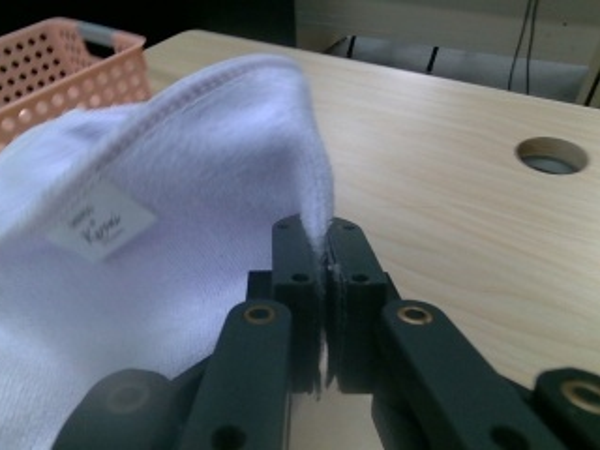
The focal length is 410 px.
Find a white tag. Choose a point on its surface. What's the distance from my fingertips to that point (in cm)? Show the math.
Where the fingertips would meet: pixel (310, 255), depth ~ 11.2 cm
White tag: pixel (104, 222), depth ~ 16.3 cm
Ahead = object depth - fingertip depth = 16.3 - 11.2 = 5.1 cm
Right of the fingertips ~ -7.9 cm
Down from the fingertips ~ -1.0 cm
Straight-line distance = sqrt(ahead**2 + right**2 + down**2) = sqrt(5.1**2 + (-7.9)**2 + (-1.0)**2) = 9.5 cm
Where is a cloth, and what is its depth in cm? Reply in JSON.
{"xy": [64, 269], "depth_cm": 17.3}
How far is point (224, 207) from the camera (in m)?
0.155
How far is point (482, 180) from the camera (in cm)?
30.3
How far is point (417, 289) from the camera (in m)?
0.244
